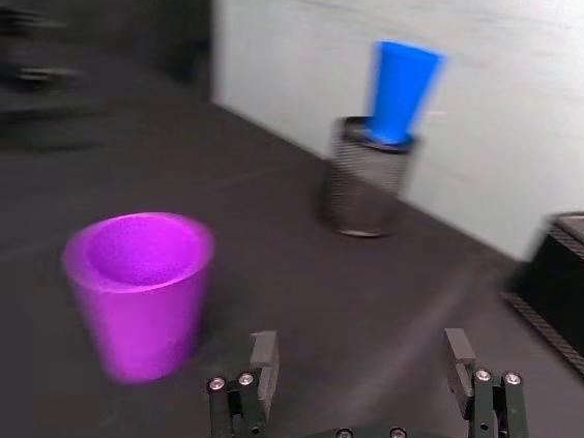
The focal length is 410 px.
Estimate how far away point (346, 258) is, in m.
0.378
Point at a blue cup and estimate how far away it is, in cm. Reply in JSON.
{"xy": [404, 89], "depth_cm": 36.1}
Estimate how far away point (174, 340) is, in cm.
21.7
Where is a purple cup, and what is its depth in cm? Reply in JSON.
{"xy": [140, 291], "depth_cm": 17.5}
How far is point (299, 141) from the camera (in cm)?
95.1
